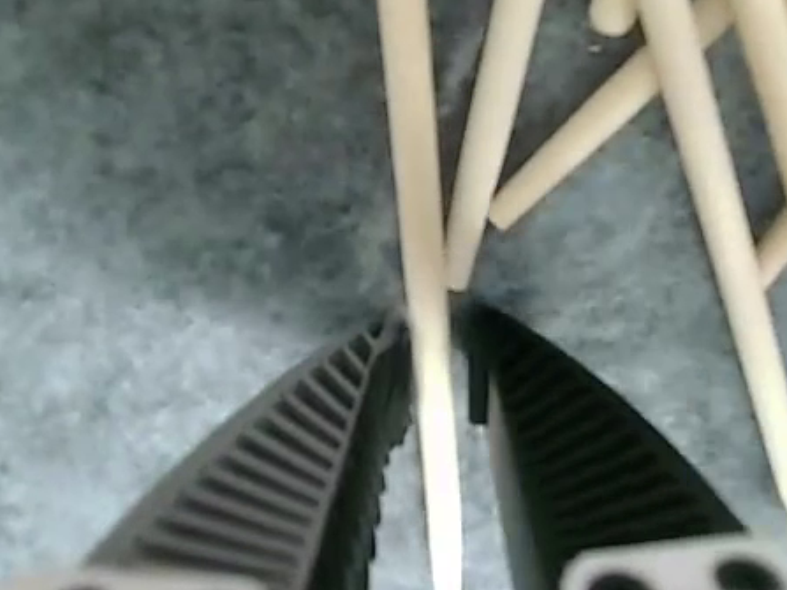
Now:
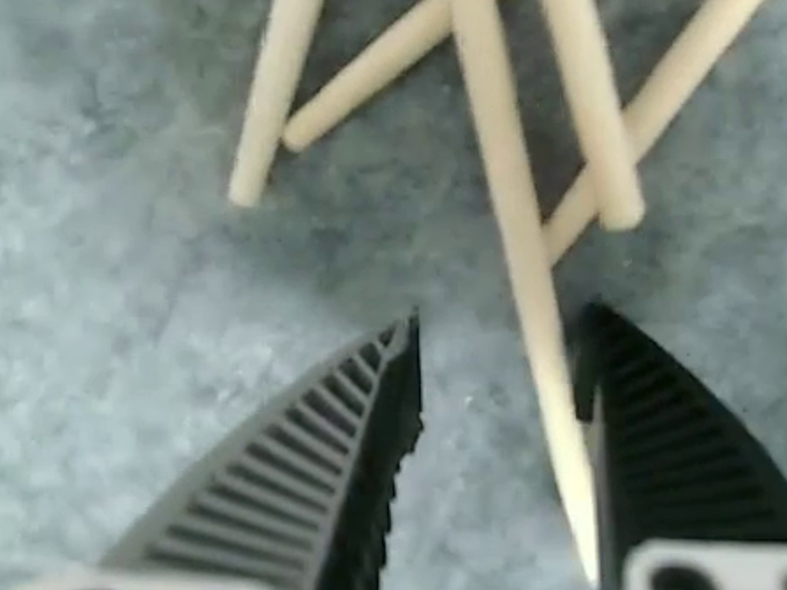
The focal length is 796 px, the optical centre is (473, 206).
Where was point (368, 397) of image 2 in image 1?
on the gripper
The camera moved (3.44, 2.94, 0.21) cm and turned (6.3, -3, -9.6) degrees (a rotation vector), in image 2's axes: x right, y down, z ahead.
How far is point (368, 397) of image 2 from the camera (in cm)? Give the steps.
Same point in image 1: it moves with the camera, so can't triangulate
Estimated depth ≈ 10.2 cm
